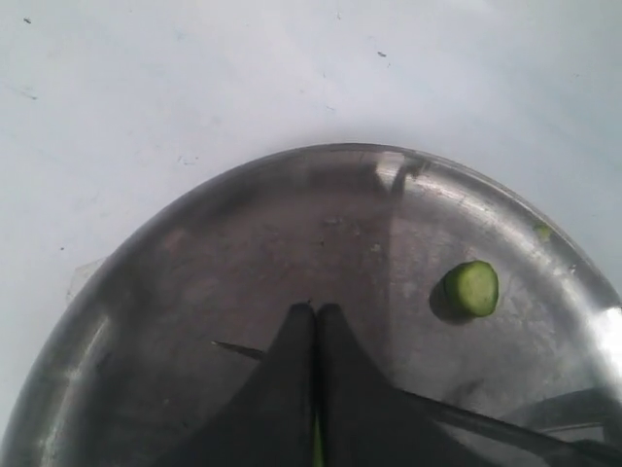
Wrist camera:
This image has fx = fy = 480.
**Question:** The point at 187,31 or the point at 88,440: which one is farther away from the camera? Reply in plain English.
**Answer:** Depth comparison of the point at 187,31 and the point at 88,440: the farther is the point at 187,31.

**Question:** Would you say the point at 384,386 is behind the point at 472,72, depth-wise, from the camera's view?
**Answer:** No.

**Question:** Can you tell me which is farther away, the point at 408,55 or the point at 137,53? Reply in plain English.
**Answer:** From the camera's viewpoint, the farther of the point at 408,55 and the point at 137,53 is the point at 408,55.

